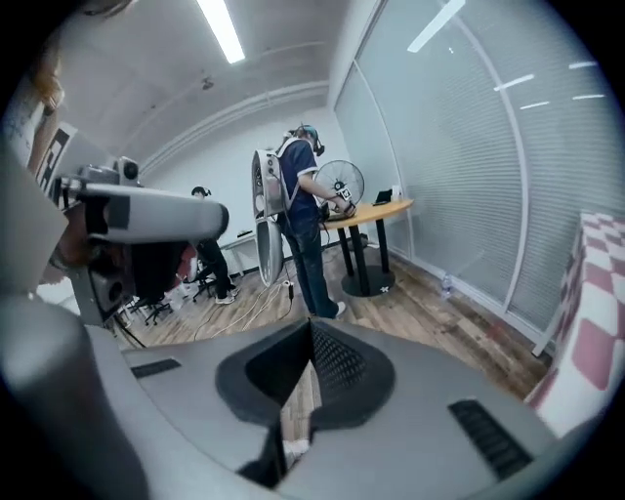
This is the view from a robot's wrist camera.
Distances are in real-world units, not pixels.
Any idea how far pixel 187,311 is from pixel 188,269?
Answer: That's roughly 9.5 feet.
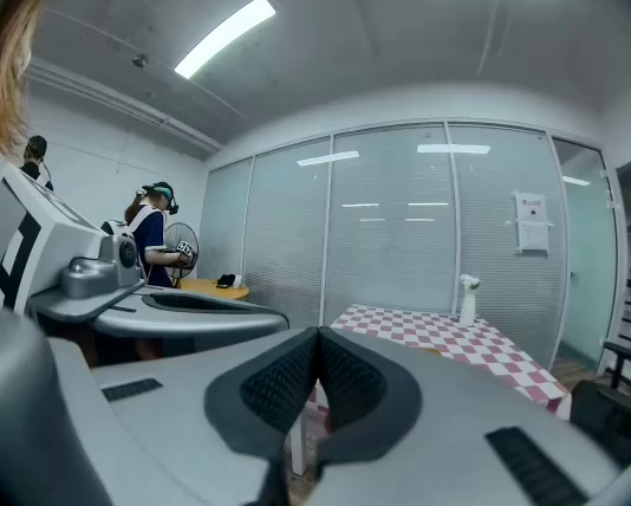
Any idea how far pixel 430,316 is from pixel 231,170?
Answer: That's roughly 9.4 feet.
